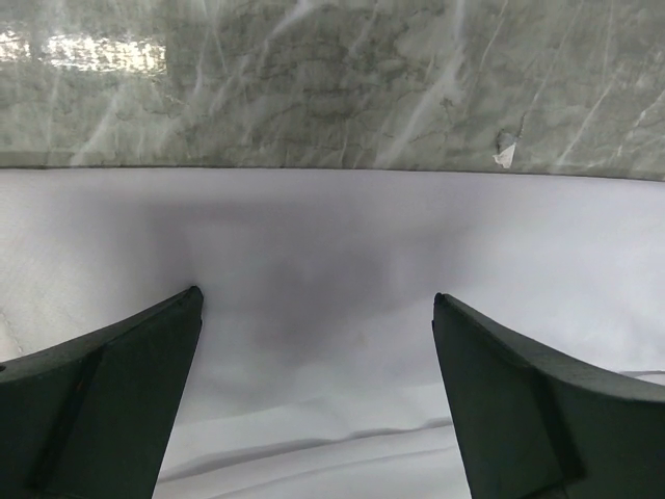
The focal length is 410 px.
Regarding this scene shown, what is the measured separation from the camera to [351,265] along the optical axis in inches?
6.46

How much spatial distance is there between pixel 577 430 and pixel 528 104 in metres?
0.134

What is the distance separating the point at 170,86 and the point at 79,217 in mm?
52

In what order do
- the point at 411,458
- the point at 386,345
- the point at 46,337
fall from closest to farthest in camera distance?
1. the point at 46,337
2. the point at 386,345
3. the point at 411,458

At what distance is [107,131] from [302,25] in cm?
7.0

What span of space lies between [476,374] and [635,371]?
20.4cm

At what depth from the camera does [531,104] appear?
0.516 ft

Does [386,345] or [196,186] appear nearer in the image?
[196,186]

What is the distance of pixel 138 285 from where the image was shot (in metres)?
0.146

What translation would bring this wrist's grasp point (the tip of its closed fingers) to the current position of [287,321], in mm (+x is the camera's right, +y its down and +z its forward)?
(-12, 11, 17)

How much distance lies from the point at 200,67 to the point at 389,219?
85 millimetres

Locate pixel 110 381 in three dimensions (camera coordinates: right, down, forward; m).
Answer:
(-0.049, 0.029, 0.091)

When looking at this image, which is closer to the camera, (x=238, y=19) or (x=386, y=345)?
(x=238, y=19)

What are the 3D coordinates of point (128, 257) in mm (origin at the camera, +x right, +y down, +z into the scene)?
(-71, 2, 141)

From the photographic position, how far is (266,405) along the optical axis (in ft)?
0.592

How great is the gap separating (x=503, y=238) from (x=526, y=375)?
11.1 centimetres

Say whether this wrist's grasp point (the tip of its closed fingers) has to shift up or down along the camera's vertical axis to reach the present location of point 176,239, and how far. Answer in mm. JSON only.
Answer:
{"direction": "up", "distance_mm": 22}

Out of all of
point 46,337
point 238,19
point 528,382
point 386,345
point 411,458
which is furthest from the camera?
point 411,458

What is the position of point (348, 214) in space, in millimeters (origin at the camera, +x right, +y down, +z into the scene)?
(7, -14, 156)

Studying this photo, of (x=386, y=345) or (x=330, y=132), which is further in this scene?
(x=386, y=345)

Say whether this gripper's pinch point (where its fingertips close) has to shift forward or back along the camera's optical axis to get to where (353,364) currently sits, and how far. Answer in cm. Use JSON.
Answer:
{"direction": "forward", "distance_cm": 3.4}

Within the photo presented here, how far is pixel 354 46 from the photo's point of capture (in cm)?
13.4

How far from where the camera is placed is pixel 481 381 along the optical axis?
0.100 m

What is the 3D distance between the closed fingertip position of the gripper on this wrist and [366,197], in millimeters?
43

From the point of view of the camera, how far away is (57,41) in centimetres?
11.4

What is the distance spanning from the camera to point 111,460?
9.1 centimetres

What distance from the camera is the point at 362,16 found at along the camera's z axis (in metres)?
0.131
